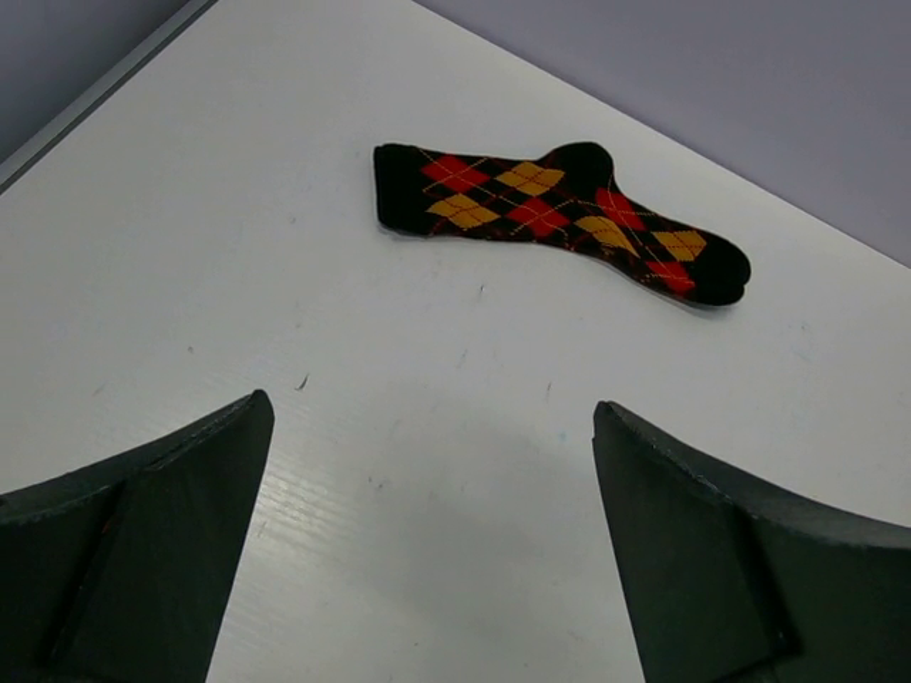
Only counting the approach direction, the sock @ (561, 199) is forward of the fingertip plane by 29.8 centimeters.
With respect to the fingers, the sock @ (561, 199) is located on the right.
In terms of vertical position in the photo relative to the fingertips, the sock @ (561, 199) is further up.
